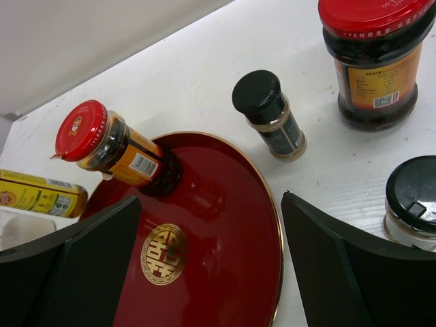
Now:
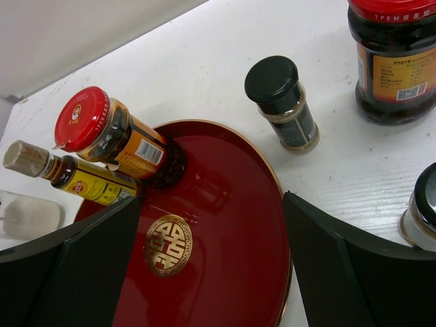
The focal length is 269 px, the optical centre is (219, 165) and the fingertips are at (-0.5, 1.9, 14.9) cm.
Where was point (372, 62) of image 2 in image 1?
[347, 74]
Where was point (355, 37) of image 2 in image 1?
[331, 52]
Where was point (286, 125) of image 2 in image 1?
[273, 134]
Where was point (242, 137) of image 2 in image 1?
[233, 147]
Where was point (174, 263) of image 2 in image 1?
[171, 270]
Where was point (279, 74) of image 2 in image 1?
[263, 87]
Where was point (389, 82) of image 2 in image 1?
[364, 91]
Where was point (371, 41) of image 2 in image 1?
[344, 55]
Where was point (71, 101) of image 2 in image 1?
[72, 113]
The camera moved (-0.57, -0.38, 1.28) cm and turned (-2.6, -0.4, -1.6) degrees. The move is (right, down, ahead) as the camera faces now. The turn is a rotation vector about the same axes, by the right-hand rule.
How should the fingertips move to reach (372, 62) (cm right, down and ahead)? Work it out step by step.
Match in image 1: (347, 74)
Lens distortion: small
Without the rotation = (347, 74) rotated by (2.6, 0.4, 1.6) degrees = (354, 64)
Shift in x = 354 − 372 = -18 px
Pixels from centre = 354 − 219 = 135 px
Depth = (focal length × move right − pixels from centre × move ahead) ÷ shift = (269 × (-0.57) − 135 × 1.28) ÷ (-18) = (-153.33 − 172.8) ÷ (-18) = -326.13 ÷ (-18) = 18.1 cm
Right of the camera ≈ 10.5 cm
Down from the camera ≈ -7.1 cm
Offset = (right, down, depth) − fingertips = (10.5, -7.1, 18.1) − (-0.5, 1.9, 14.9) = (11.0, -9.0, 3.2) cm
Between the fingers? no
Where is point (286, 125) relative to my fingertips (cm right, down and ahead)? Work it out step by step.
Match in image 1: (273, 134)
Lens distortion: small
Without the rotation = (273, 134) rotated by (2.6, 0.4, 1.6) degrees = (276, 123)
Shift in x = 276 − 286 = -10 px
Pixels from centre = 276 − 219 = 57 px
Depth = (focal length × move right − pixels from centre × move ahead) ÷ shift = (269 × (-0.57) − 57 × 1.28) ÷ (-10) = (-153.33 − 72.96) ÷ (-10) = -226.29 ÷ (-10) = 22.6 cm
Right of the camera = (x − centre x) × depth ÷ focal length = (286 − 219) × 22.6 ÷ 269 = 5.6 cm
Down from the camera = (y − centre y) × depth ÷ focal length = (125 − 165) × 22.6 ÷ 269 = -3.4 cm
Offset = (right, down, depth) − fingertips = (5.6, -3.4, 22.6) − (-0.5, 1.9, 14.9) = (6.1, -5.3, 7.7) cm
Between the fingers? no
